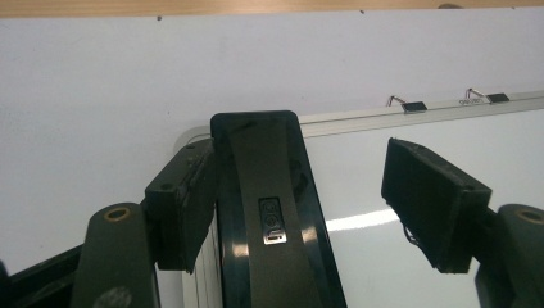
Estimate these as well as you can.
Of the pair the point at 125,59 and the point at 240,265, the one farther out is the point at 125,59.
The depth of the point at 476,71 is 26 centimetres.
Looking through the camera, the point at 218,36 is about 24 centimetres away.
Of the pair the point at 313,236 and the point at 126,171, the one farther out is the point at 126,171.
The point at 427,99 lies at roughly 23 centimetres from the camera.
